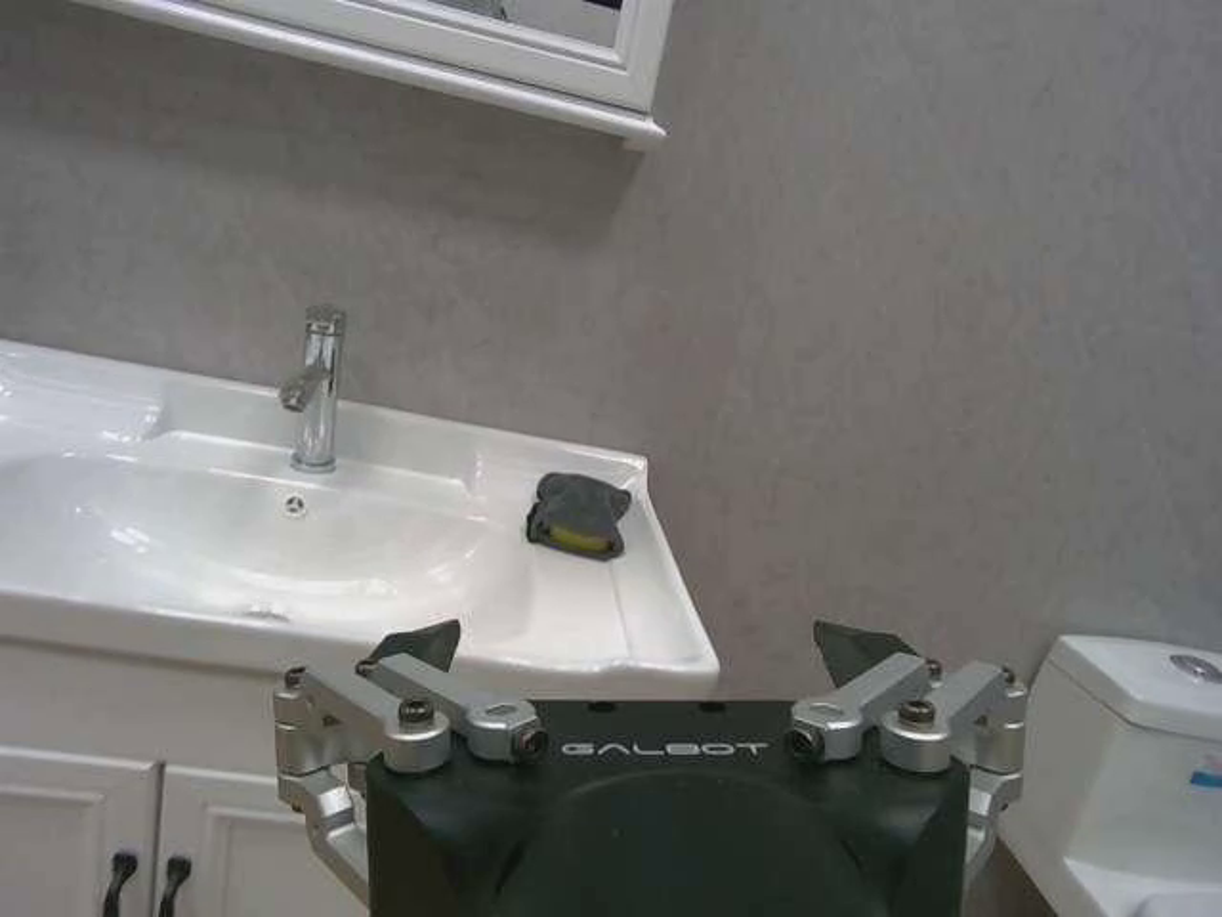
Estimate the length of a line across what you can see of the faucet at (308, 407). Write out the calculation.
Actual size ≈ 18.9 cm
Endpoints: (304, 470), (316, 306)
Size in pixels = √((316 - 304)² + (470 - 306)²) = 164 px
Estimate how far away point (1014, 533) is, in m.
1.007
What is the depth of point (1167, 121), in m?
0.849
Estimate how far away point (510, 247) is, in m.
0.858
